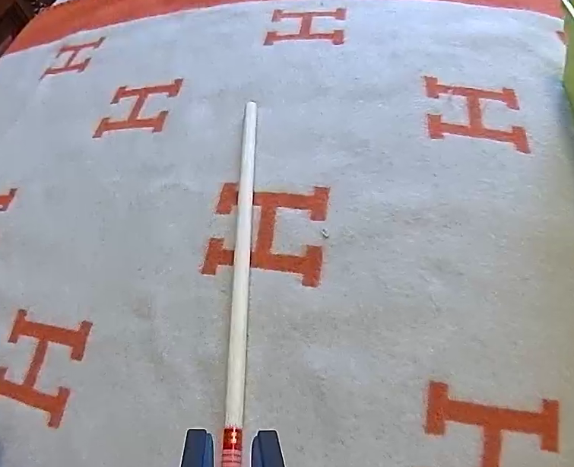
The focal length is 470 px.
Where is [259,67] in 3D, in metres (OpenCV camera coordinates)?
(-0.012, -0.091, 0.242)

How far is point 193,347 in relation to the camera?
0.158 m

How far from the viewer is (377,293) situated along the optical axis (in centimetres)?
15.8

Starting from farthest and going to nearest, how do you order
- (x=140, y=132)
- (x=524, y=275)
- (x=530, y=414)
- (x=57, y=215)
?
(x=140, y=132) → (x=57, y=215) → (x=524, y=275) → (x=530, y=414)

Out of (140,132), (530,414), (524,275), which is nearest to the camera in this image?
(530,414)

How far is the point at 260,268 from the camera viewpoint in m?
0.171

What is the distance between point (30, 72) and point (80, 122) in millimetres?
119

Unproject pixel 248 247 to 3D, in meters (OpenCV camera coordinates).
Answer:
(-0.015, 0.005, 0.176)

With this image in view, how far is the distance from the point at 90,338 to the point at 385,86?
17.5 cm

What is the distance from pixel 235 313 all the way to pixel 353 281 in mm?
43

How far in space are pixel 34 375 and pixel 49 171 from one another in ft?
0.394

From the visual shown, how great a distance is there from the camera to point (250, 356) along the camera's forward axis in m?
0.152

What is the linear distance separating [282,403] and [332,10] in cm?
23.2

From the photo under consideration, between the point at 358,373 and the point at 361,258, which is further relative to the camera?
the point at 361,258

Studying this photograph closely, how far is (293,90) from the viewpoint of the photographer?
8.88 inches

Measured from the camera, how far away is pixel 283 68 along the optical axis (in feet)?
0.780

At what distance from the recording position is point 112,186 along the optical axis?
0.213 metres

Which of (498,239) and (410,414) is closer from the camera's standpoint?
(410,414)

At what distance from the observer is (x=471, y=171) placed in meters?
0.180

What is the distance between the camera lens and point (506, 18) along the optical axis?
0.241 meters

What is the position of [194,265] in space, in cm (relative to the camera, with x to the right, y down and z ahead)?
(-3.6, 1.2, 17.7)

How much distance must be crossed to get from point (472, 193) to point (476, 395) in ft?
0.259

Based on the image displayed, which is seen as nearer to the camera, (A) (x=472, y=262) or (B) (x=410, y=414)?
(B) (x=410, y=414)
